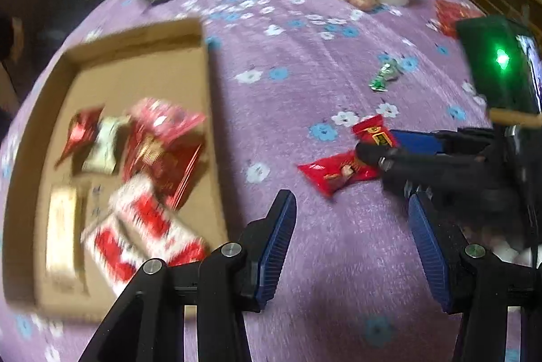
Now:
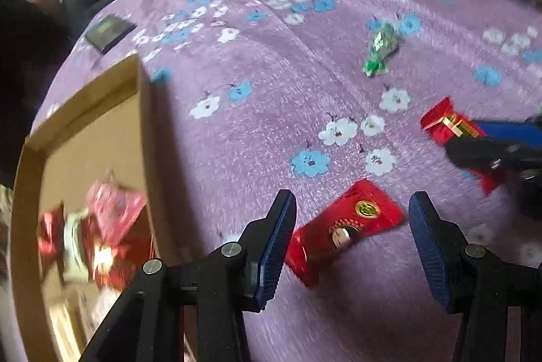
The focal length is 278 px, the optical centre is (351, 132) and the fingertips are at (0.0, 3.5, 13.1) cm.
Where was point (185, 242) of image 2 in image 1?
[220, 161]
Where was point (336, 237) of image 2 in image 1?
[339, 171]
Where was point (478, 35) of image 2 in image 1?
[458, 84]
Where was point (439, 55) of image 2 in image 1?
[425, 90]
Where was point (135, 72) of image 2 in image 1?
[199, 33]
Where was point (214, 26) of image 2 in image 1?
[262, 20]
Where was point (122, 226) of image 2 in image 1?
[178, 130]
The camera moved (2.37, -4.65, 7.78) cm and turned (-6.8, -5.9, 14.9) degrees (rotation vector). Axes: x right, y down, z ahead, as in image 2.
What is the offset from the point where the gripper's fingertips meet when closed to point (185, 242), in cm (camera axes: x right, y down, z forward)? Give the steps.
In image 1: (220, 161)
Lens distortion: too large to triangulate
Depth by eye ~ 14.2 cm
Right of the camera ~ -10.4 cm
Down from the camera ~ 6.9 cm
Offset = (right, down, depth) - fingertips = (-10.4, 6.9, 14.2) - (0.0, 3.5, 13.1) = (-10.4, 3.4, 1.1) cm
Between the fingers? no
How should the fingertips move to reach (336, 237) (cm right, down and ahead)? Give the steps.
In image 1: (339, 171)
Lens distortion: small
Corrected for the turn = (339, 171) rotated by (6.8, 5.9, -14.9) degrees = (373, 136)
Parallax in y = 136 - 237 = -101 px
Pixels from centre = 136 - 132 = 4 px
Depth = (focal length * move down - pixels from centre * move ahead) / parallax = (278 * (-4.65) - 4 * 7.78) / (-101) = (-1292.7 - 31.12) / (-101) = -1323.82 / (-101) = 13.1 cm
Right of the camera ~ -0.7 cm
Down from the camera ~ 5.2 cm
Offset = (right, down, depth) - fingertips = (-0.7, 5.2, 13.1) - (0.0, 3.5, 13.1) = (-0.7, 1.7, 0.0) cm
Between the fingers? maybe
